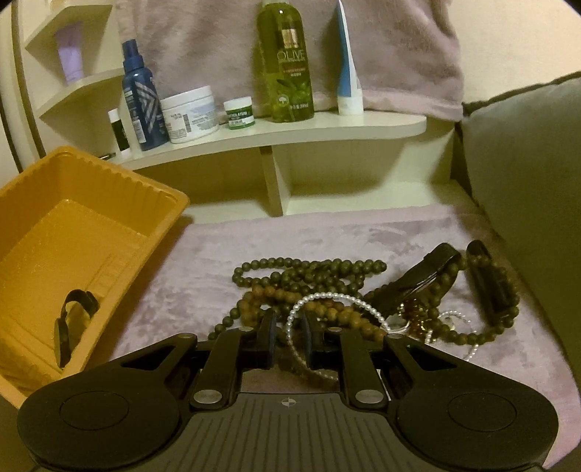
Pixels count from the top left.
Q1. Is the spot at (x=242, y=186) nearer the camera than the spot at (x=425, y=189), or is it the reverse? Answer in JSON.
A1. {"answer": "spot at (x=425, y=189)"}

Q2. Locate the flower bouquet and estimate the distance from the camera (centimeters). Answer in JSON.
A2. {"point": null, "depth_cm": null}

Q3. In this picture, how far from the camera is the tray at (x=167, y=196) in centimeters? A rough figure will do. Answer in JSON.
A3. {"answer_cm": 29}

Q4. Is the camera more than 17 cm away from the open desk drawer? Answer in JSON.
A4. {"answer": null}

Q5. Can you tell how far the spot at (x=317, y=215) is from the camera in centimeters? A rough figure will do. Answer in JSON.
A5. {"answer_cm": 29}

